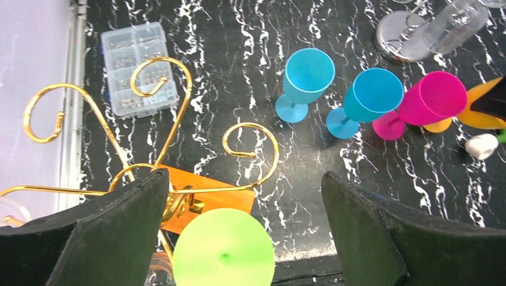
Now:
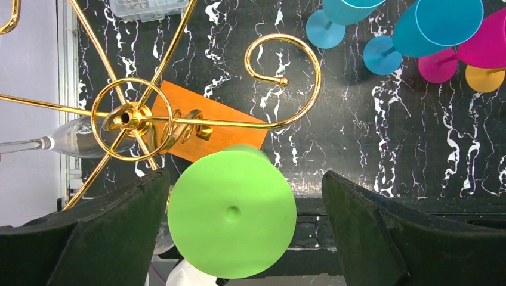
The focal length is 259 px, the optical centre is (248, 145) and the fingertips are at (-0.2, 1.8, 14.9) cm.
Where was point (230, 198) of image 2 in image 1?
[221, 247]
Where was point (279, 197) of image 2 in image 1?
[260, 242]
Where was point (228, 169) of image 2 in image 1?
[218, 222]
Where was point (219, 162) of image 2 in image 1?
[211, 217]
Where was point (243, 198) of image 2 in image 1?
[232, 245]
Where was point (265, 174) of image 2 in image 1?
[247, 225]
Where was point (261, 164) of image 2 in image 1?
[245, 217]
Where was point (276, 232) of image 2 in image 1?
[261, 271]
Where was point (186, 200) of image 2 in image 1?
[186, 253]
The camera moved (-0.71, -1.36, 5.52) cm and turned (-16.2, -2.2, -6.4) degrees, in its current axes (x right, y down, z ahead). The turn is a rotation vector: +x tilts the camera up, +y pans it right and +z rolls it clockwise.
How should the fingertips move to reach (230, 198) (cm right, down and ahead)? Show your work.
Same point in image 1: (221, 247)
Lens distortion: small
With the camera's turn undone = (221, 247) rotated by (16.2, 2.2, 6.4) degrees = (226, 166)
Shift in y = 166 - 198 = -32 px
Pixels from centre = 166 - 145 = 21 px
Depth = (focal length · move down - pixels from centre · move ahead) / shift = (259 · (-1.36) - 21 · 5.52) / (-32) = (-352.24 - 115.92) / (-32) = -468.16 / (-32) = 14.6 cm
Right of the camera = (x - centre x) · depth / focal length = (230 - 248) · 14.6 / 259 = -1.0 cm
Down from the camera = (y - centre y) · depth / focal length = (198 - 145) · 14.6 / 259 = 3.0 cm
Offset = (right, down, depth) - fingertips = (-1.0, 3.0, 14.6) - (-0.2, 1.8, 14.9) = (-0.8, 1.2, -0.3) cm
Between the fingers? yes
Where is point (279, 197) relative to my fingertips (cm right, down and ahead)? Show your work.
Same point in image 1: (260, 242)
Lens distortion: small
With the camera's turn undone = (260, 242) rotated by (16.2, 2.2, 6.4) degrees = (263, 166)
Shift in y = 166 - 197 = -31 px
Pixels from centre = 166 - 145 = 21 px
Depth = (focal length · move down - pixels from centre · move ahead) / shift = (259 · (-1.36) - 21 · 5.52) / (-31) = (-352.24 - 115.92) / (-31) = -468.16 / (-31) = 15.1 cm
Right of the camera = (x - centre x) · depth / focal length = (279 - 248) · 15.1 / 259 = 1.8 cm
Down from the camera = (y - centre y) · depth / focal length = (197 - 145) · 15.1 / 259 = 3.0 cm
Offset = (right, down, depth) - fingertips = (1.8, 3.0, 15.1) - (-0.2, 1.8, 14.9) = (2.0, 1.2, 0.2) cm
Between the fingers? maybe
